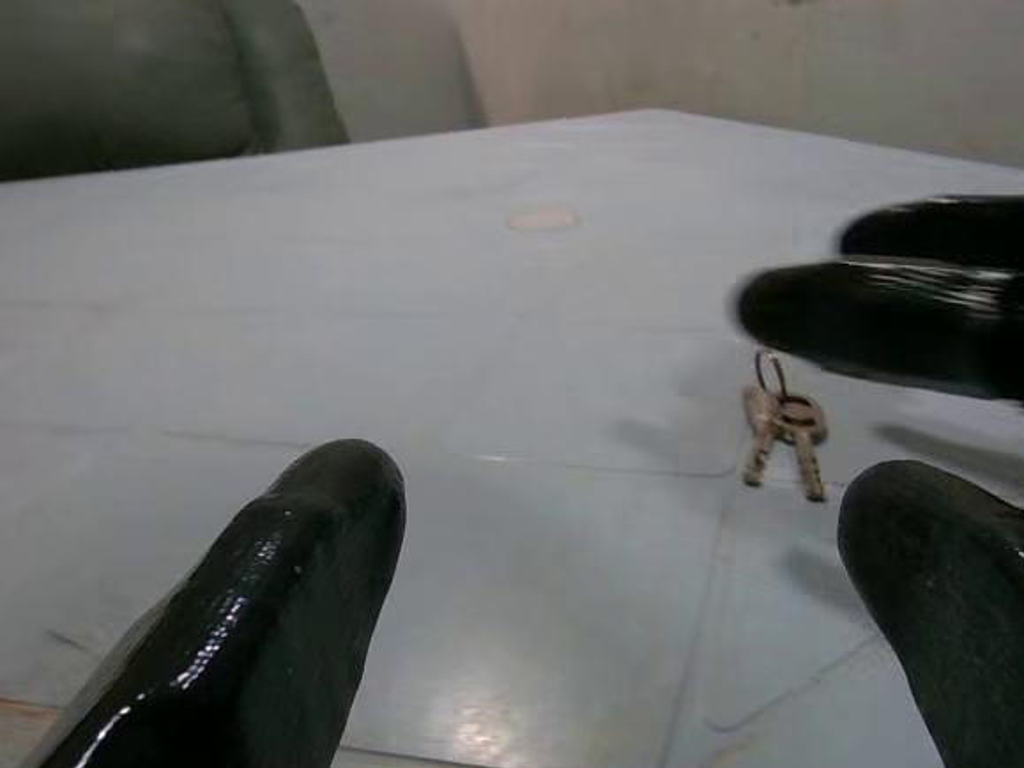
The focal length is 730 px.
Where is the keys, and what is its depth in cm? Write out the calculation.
Pixel: (782, 432)
Endpoints: (750, 427), (828, 427)
Apparent size = 828 − 750 = 78 px
Actual size ≈ 2.5 cm
Depth = focal length × actual size ÷ apparent size = 730 × 2.5 ÷ 78 = 23.4 cm
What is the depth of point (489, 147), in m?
0.714
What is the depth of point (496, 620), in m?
0.180
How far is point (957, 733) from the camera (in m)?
0.078
